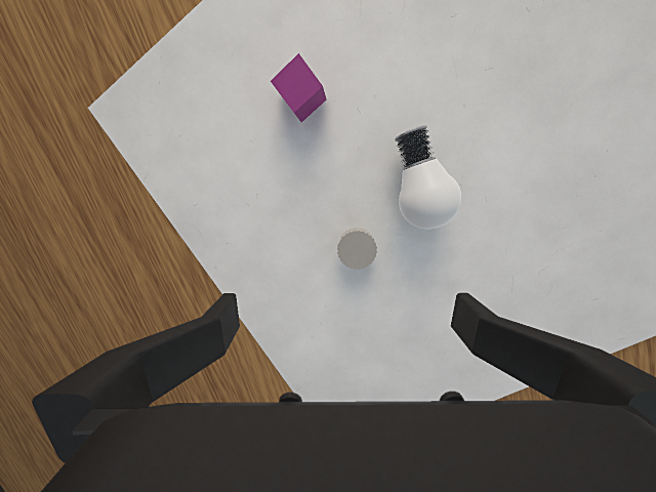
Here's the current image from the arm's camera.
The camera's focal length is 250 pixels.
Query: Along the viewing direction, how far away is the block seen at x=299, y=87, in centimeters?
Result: 19.2 cm.
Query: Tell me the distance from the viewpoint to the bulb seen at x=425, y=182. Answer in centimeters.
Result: 18.5 cm.
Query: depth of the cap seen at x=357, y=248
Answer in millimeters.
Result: 221 mm.
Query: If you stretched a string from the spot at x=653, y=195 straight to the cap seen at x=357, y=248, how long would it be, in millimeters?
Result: 249 mm.
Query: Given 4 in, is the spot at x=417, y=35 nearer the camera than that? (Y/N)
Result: N.
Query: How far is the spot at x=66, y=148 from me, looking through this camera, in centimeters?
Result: 25.4 cm.
